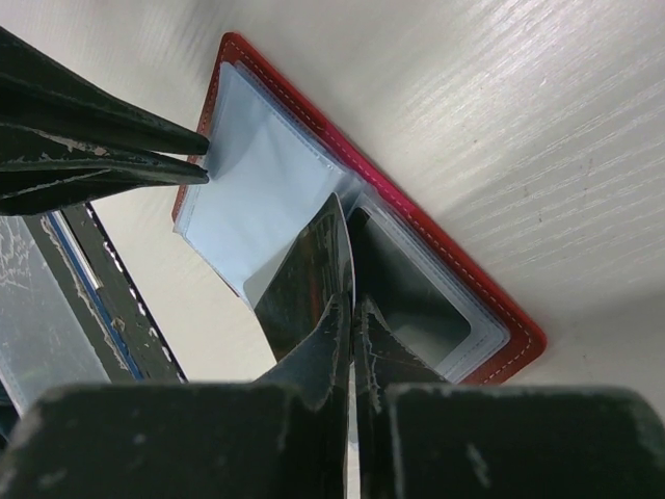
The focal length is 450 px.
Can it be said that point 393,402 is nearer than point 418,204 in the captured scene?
Yes

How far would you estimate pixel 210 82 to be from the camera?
19.0cm

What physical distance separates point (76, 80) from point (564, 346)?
0.575 feet

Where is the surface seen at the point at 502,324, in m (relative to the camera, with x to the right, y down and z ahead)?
(0.051, 0.023, 0.132)

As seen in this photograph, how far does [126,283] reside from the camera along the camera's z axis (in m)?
0.308

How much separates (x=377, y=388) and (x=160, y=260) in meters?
0.222

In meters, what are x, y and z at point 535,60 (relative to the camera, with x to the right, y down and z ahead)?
(0.051, -0.047, 0.109)

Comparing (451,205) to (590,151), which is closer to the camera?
(590,151)

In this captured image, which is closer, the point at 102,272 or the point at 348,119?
the point at 348,119

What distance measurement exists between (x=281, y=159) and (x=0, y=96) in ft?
0.289

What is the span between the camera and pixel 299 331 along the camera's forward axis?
0.185 metres

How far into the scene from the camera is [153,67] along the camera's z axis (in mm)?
213

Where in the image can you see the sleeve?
(254,199)

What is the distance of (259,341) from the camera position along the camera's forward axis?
227mm

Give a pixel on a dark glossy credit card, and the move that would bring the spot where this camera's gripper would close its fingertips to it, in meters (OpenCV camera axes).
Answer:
(308, 274), offset (-0.016, -0.008, 0.025)

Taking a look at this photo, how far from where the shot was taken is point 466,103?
0.406 feet

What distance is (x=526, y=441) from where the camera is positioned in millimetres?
30

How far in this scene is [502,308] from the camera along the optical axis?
132 millimetres

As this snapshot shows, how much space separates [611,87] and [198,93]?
0.159m
